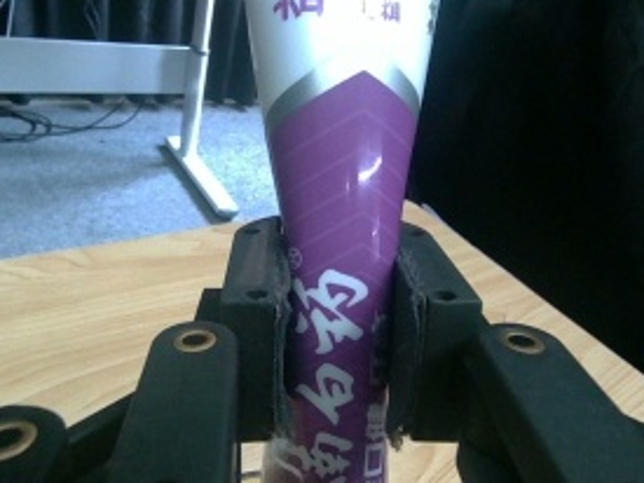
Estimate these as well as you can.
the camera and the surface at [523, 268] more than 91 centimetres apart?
yes
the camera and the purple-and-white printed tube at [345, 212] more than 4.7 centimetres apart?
yes
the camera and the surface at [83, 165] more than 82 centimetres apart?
yes
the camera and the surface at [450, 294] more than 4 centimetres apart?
yes
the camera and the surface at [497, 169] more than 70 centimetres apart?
yes
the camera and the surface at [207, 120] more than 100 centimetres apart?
yes
